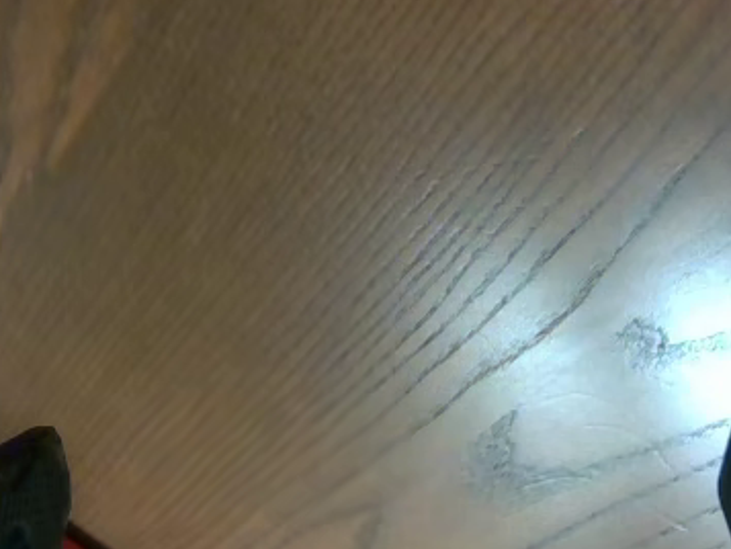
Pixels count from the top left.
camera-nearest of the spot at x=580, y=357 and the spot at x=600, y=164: The spot at x=600, y=164.
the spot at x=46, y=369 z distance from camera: 283 millimetres.
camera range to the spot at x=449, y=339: 232 millimetres.
